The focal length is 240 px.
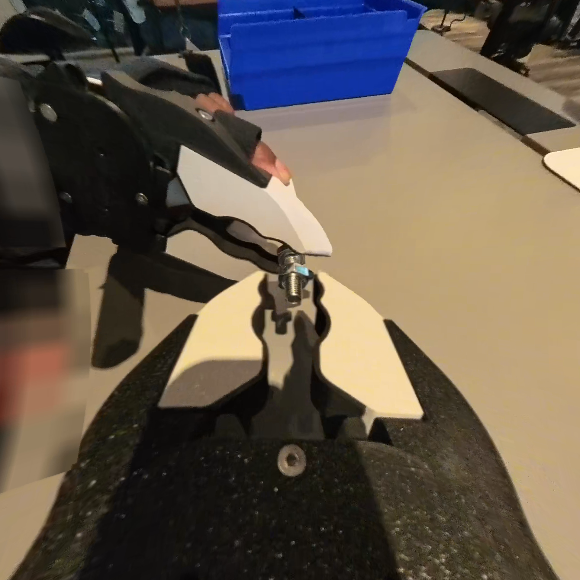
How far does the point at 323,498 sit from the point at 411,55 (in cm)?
78.8

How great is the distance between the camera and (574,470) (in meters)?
0.146

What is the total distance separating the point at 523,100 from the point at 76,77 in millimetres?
618

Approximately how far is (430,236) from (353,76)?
1.082ft

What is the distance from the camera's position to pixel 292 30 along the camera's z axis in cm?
32.9

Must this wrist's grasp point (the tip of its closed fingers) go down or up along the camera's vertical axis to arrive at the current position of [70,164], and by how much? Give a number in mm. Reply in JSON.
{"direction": "up", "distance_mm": 48}

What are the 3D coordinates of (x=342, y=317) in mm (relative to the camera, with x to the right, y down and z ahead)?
(20, 10, 91)

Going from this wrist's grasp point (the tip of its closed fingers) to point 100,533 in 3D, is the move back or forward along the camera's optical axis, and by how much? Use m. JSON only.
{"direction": "back", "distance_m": 0.104}

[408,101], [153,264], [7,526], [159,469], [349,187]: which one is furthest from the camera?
[408,101]

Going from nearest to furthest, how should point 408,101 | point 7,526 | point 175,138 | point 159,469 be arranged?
point 159,469, point 175,138, point 7,526, point 408,101

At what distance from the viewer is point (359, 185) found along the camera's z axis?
0.297 m

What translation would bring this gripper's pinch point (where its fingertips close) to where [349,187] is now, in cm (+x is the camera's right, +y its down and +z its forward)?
(7.2, -11.3, 15.1)

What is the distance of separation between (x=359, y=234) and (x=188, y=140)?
0.188 m

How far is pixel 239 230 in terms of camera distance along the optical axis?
0.177 metres

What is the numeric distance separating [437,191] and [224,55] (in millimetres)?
405

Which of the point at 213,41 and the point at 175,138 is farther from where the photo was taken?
the point at 213,41

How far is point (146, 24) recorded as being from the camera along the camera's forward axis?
1.419m

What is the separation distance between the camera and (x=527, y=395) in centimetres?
16.8

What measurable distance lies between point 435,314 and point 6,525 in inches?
12.16

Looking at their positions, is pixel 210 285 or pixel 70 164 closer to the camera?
pixel 70 164

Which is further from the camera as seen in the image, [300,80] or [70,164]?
[300,80]

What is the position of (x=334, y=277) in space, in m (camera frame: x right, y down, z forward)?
(0.041, -0.012, 0.225)

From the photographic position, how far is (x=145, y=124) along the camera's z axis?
102 mm

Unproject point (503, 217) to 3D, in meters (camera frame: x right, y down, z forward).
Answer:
(0.231, -0.079, 0.263)

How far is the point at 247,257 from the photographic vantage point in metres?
0.146

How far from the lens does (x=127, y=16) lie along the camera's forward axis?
1.459 m

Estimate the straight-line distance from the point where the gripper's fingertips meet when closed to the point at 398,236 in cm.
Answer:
16.2
